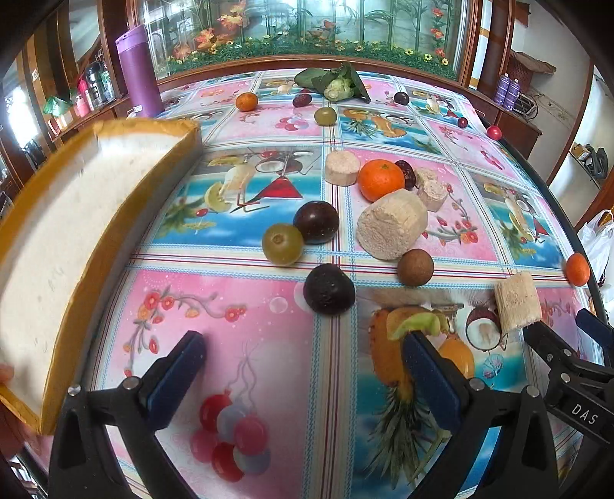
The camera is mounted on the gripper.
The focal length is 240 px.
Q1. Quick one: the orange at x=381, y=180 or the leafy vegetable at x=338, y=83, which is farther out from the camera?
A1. leafy vegetable

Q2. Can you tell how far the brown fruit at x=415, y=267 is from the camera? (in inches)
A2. 4.5

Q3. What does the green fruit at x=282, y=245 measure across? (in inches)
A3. 0.9

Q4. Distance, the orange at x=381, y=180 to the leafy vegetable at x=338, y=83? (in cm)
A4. 25.2

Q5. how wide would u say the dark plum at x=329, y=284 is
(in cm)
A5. 2.6

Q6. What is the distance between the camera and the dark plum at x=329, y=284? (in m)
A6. 0.109

